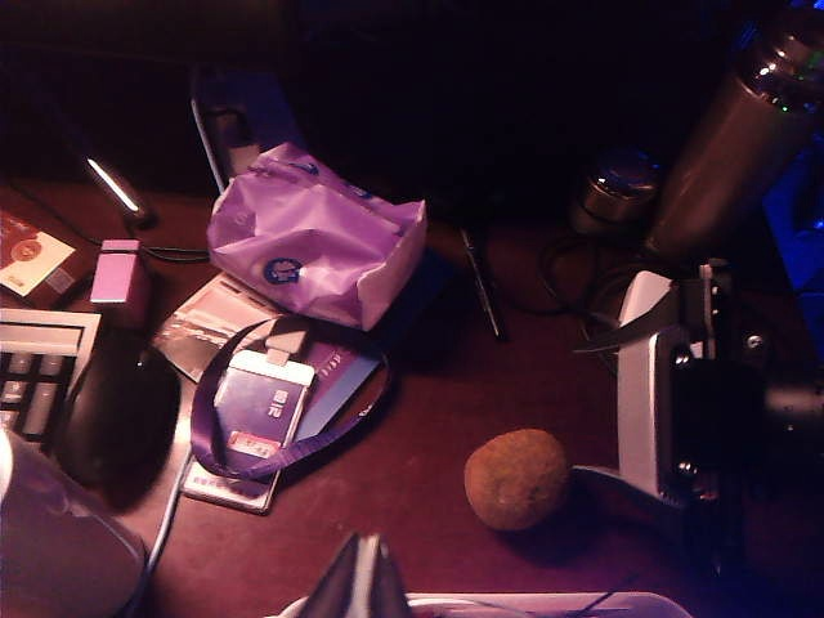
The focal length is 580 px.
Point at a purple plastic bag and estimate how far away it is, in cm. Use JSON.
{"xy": [316, 238], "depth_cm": 40.3}
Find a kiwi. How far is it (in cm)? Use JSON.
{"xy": [515, 478], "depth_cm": 36.4}
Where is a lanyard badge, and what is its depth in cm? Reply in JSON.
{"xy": [264, 412], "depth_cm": 41.5}
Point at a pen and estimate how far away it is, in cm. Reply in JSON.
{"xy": [482, 282], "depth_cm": 49.7}
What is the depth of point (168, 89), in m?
0.581
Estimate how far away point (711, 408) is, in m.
0.258
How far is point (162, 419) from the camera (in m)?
0.402
